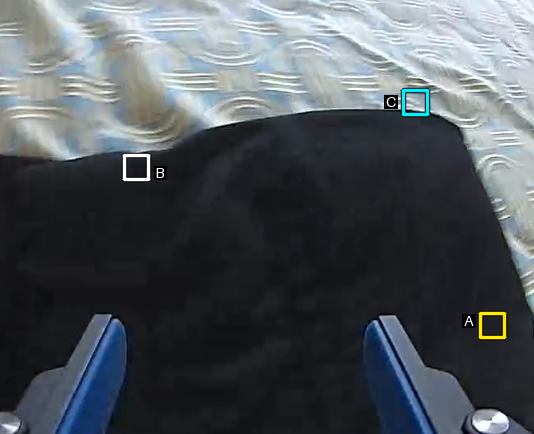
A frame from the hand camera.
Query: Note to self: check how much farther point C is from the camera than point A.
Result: 5.3 inches
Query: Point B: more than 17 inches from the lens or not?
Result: No
